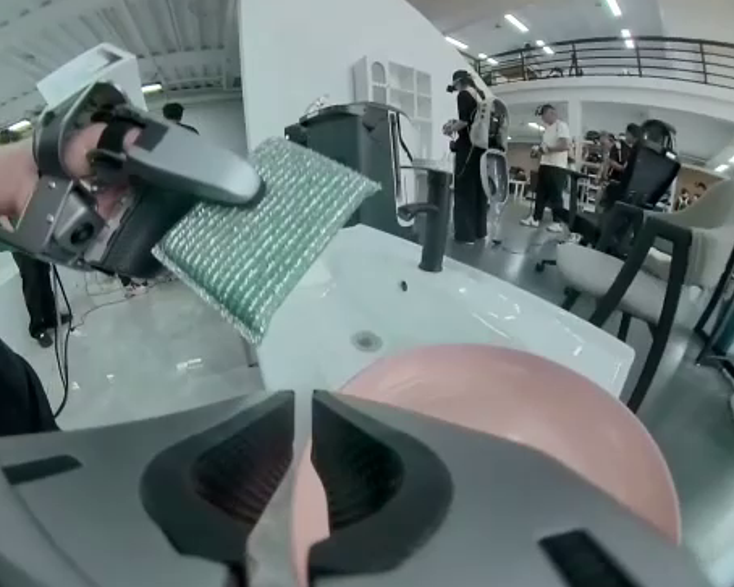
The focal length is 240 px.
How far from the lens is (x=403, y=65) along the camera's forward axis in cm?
212.0

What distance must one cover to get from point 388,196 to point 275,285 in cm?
149.8

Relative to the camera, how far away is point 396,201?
1.534 m

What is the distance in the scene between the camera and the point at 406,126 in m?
1.417

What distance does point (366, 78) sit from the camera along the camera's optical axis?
198.1 cm

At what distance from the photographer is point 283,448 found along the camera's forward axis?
0.309ft

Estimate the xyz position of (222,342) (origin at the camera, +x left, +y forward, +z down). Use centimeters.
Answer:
(84.9, 128.0, 31.0)

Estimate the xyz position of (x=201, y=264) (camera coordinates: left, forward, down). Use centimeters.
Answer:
(8.8, 10.9, -1.5)

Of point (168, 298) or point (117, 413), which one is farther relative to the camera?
point (168, 298)

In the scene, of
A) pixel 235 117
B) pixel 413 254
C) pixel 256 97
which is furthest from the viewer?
pixel 235 117

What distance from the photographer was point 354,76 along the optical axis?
204.3 centimetres

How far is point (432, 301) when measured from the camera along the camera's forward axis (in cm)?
39.2

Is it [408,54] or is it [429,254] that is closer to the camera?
[429,254]

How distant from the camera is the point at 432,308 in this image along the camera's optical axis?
0.377 metres

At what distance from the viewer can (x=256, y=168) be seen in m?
0.129

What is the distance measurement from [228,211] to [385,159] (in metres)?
1.470

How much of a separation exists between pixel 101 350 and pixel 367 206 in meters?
2.056

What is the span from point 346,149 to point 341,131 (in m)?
0.110

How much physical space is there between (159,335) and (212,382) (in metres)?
0.662

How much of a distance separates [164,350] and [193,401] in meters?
0.509

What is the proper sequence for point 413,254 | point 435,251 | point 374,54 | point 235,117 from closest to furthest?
1. point 435,251
2. point 413,254
3. point 374,54
4. point 235,117

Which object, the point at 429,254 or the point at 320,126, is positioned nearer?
the point at 429,254

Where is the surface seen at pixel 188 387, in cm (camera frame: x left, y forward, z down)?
(86.6, 97.9, 50.1)
